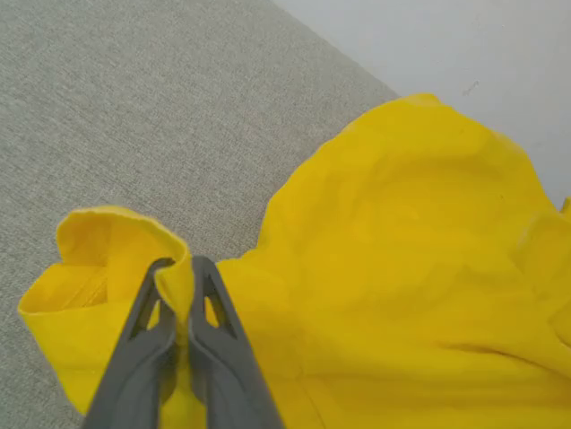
Pixel 55,10 is at a depth of 22 cm.
The segment joining pixel 55,10 and pixel 289,345 has a length of 21 cm.
Pixel 132,196 is at a depth of 18 cm.
The distance from pixel 428,36 to pixel 68,37 is 41 cm.
Out of pixel 68,37 and pixel 428,36, the one further from the camera is pixel 428,36.
Pixel 132,196 and pixel 329,74 are 21 cm apart.
From the lens, pixel 329,74 is about 34 cm away.
The distance between the lens and pixel 345,398 is 18 cm.
